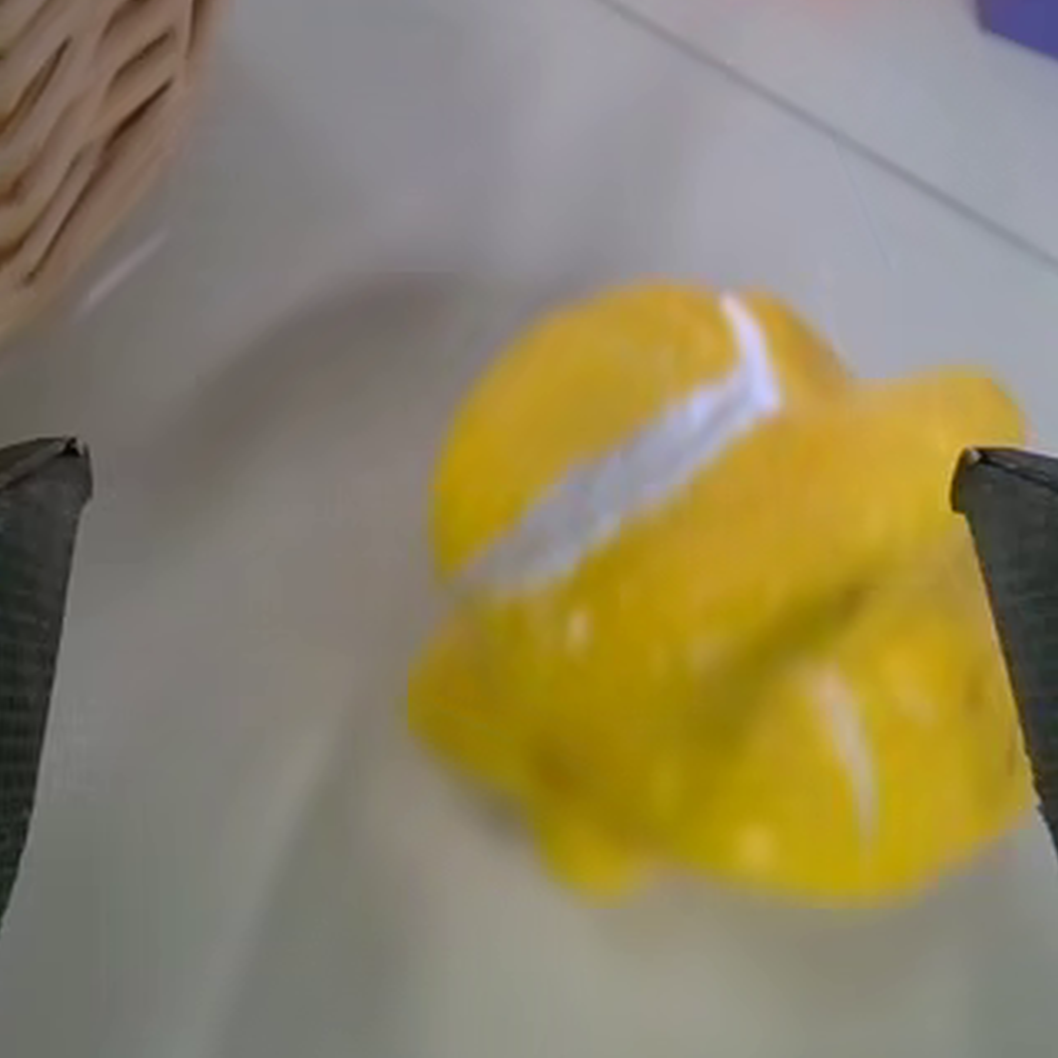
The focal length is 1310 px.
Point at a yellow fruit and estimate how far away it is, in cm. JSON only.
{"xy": [714, 661], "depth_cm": 13.3}
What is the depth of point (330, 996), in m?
0.141
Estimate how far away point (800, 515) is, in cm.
13.6
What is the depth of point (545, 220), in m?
0.234
